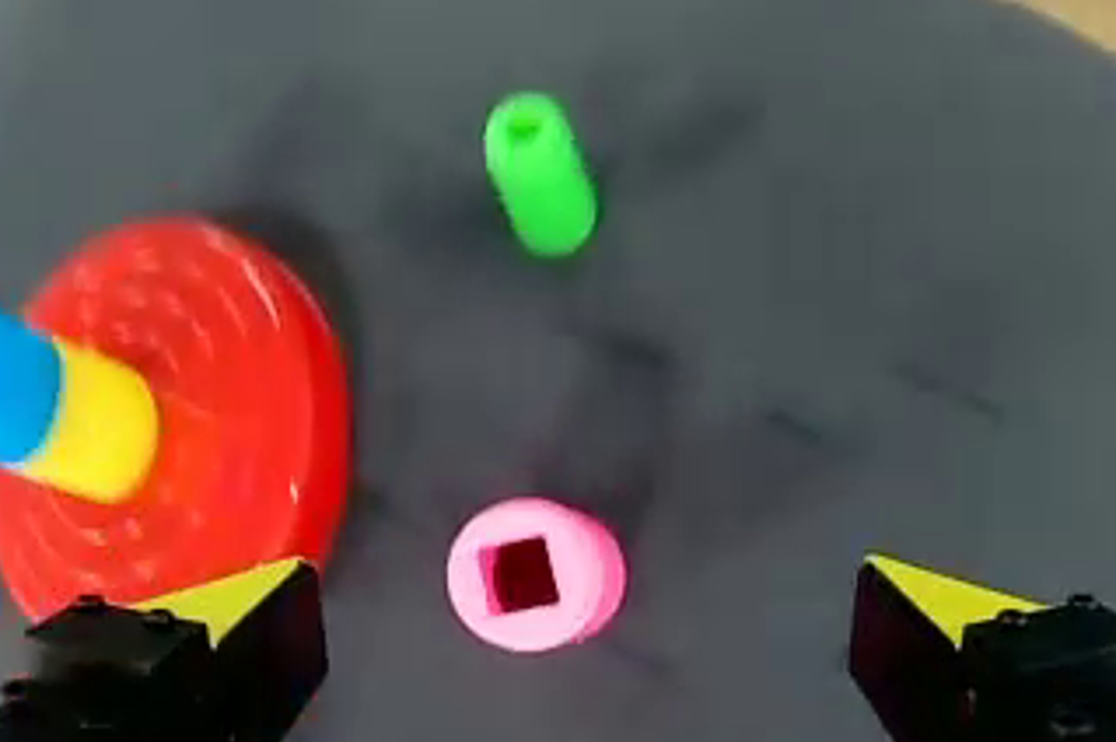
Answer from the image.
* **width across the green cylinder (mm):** 26
